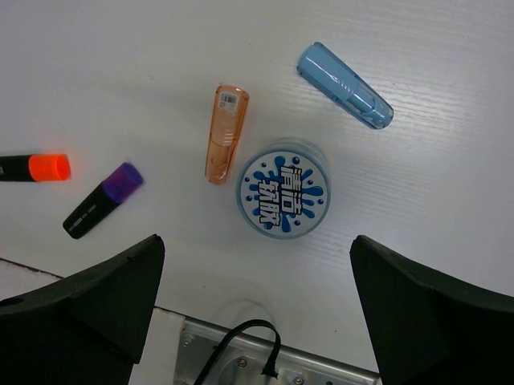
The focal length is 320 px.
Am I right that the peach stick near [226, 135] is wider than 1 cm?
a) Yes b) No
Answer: a
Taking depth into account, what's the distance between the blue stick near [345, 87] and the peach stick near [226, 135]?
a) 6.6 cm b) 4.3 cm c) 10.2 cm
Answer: c
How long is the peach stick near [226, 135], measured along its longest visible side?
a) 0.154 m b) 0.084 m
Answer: b
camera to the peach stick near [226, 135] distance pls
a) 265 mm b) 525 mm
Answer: a
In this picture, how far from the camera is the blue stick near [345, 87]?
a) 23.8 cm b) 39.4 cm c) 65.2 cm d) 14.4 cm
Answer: a
